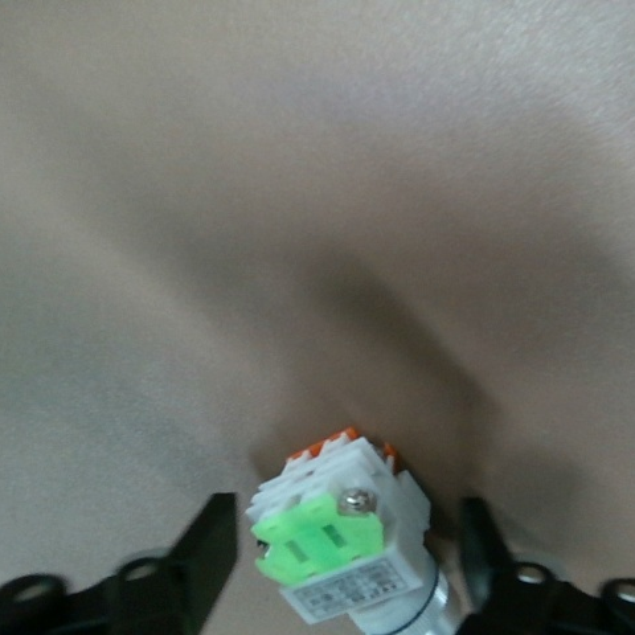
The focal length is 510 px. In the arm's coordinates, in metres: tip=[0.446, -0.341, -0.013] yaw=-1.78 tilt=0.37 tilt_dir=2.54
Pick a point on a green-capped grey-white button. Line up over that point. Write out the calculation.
Green-capped grey-white button: pixel (343, 548)
Spot straight below the gripper: (347, 517)
Error right in the image: about 0.007 m
Error up in the image: about 0.021 m (measured parallel to the ground, though from here the point appears below the landing spot)
Image right, in the arm's axes = (cos(yaw), sin(yaw)) = (cos(-1.78), sin(-1.78)) = (-0.208, -0.978)
Image up, in the arm's axes = (-sin(yaw), cos(yaw)) = (0.978, -0.208)
Move = error right * image right + error up * image up = 0.007 * (-0.208, -0.978) + 0.021 * (0.978, -0.208) = (0.019, -0.011) m
Target = tip + move = (0.446, -0.341) + (0.019, -0.011) = (0.465, -0.352) m
Distance to move = sqrt(0.019^2 + (-0.011)^2) = 0.022 m
Already lined up (within 0.02 m)? 0.022 >= 0.02, so no
